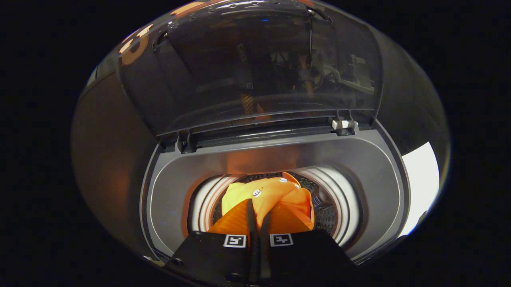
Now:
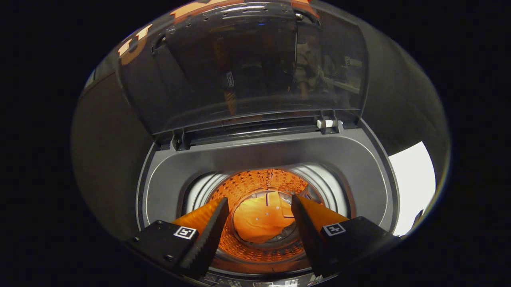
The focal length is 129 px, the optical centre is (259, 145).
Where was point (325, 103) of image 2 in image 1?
[339, 103]
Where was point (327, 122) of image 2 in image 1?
[343, 122]
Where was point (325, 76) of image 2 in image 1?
[340, 76]
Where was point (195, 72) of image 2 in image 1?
[201, 69]
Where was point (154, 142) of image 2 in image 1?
[158, 144]
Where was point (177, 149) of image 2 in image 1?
[182, 151]
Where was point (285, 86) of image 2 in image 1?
[297, 85]
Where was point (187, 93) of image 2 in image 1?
[192, 92]
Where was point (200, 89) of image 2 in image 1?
[206, 88]
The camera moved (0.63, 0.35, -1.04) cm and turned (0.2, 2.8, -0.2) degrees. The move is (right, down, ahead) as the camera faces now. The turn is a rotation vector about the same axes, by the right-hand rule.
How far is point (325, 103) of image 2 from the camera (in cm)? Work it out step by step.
Match in image 1: (339, 103)
Lens distortion: too large to triangulate
Depth ≈ 16.8 cm
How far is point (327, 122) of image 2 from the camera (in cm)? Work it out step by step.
Match in image 1: (343, 122)
Lens distortion: too large to triangulate
Depth ≈ 16.3 cm
